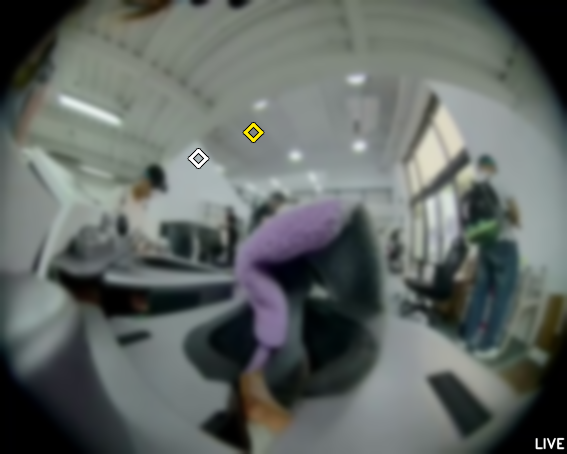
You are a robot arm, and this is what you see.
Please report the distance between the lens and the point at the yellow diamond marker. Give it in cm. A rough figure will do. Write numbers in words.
four hundred twenty-five centimetres
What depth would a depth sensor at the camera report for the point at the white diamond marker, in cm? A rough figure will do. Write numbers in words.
three hundred twenty-one centimetres
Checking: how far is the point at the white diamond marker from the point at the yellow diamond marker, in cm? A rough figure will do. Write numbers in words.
two hundred twenty-nine centimetres
